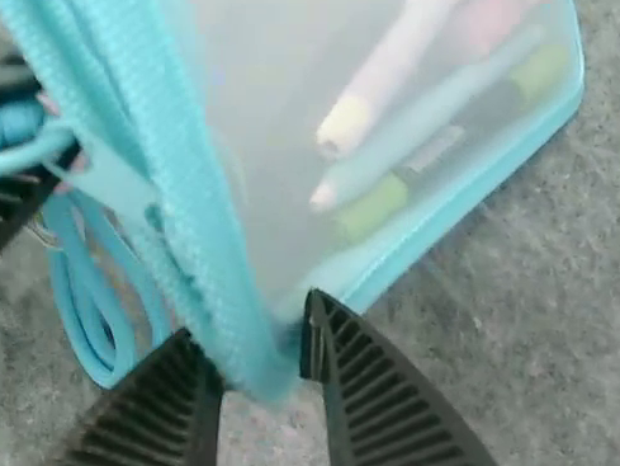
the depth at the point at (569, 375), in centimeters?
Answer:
21.5cm
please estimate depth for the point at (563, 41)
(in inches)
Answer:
8.7in
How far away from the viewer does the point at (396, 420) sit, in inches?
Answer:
3.6in
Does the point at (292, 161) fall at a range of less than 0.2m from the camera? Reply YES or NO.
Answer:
YES
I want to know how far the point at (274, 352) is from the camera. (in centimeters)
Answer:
11.9cm
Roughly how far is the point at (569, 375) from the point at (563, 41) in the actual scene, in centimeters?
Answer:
12.8cm
